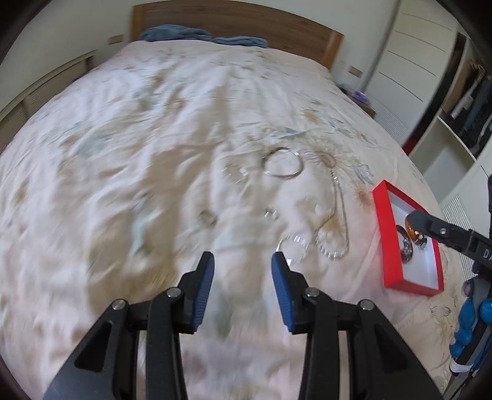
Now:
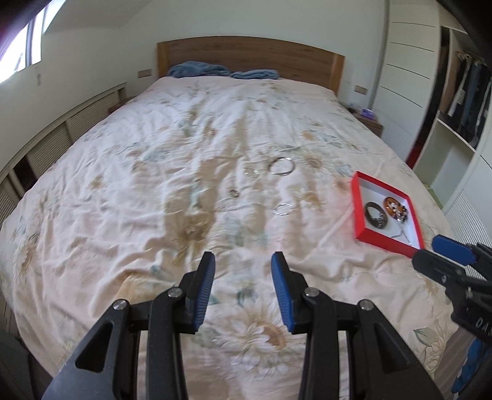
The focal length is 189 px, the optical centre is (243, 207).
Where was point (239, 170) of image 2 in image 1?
[217, 168]
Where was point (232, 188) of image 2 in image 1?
[204, 207]
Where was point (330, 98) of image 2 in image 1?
[324, 74]
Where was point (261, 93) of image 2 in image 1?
[247, 60]
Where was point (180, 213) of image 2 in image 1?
[115, 272]
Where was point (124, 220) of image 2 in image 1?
[42, 274]
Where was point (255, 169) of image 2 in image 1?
[242, 166]
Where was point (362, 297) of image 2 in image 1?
hidden
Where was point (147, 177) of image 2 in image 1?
[72, 185]
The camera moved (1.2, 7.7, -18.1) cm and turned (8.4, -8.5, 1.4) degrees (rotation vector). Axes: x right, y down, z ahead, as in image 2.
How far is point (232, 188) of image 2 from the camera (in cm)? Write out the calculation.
Match in image 1: (204, 207)
Lens distortion: small
Corrected for the turn = (204, 207) rotated by (-8.4, 8.5, -1.4) degrees = (233, 235)
Parallax in y = 235 − 188 = 47 px
Pixels from centre = 235 − 207 = 28 px
Depth = (focal length × move down − pixels from centre × move ahead) / parallax = (189 × 7.7 − 28 × (-18.1)) / 47 = (1455.3 − (-506.8)) / 47 = 1962.1 / 47 = 41.7 cm
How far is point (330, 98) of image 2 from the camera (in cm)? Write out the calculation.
Match in image 1: (324, 74)
Lens distortion: too large to triangulate
Depth ≈ 124.7 cm
